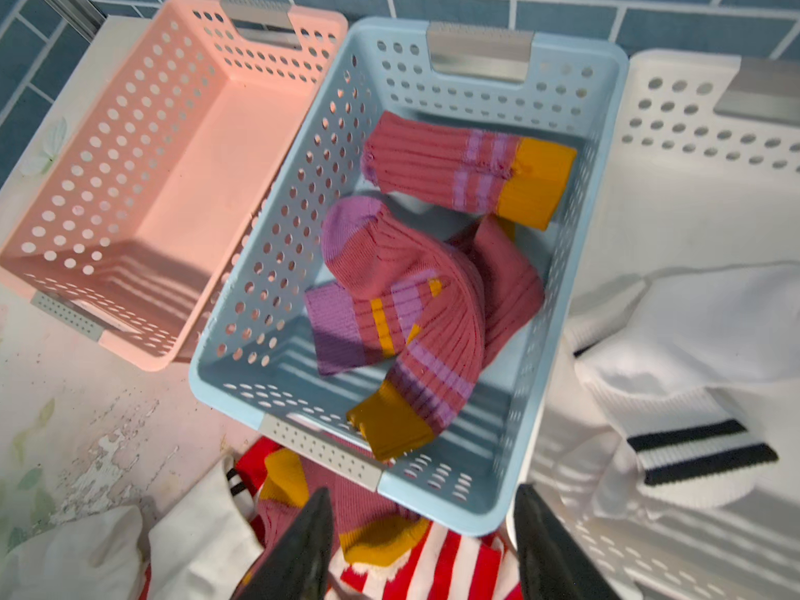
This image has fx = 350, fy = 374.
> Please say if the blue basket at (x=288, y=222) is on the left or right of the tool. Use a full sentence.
Relative to the gripper, the blue basket at (x=288, y=222) is on the left.
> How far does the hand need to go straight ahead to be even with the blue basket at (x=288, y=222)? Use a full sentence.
The remaining forward travel before the fingers are even with the blue basket at (x=288, y=222) is 20.3 cm.
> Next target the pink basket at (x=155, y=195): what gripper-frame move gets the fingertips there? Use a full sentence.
In the tool frame, the pink basket at (x=155, y=195) is offset from the fingertips by 28.1 cm left, 1.6 cm up and 31.8 cm forward.
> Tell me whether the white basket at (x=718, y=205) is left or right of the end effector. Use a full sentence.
The side of the gripper that the white basket at (x=718, y=205) is on is the right.
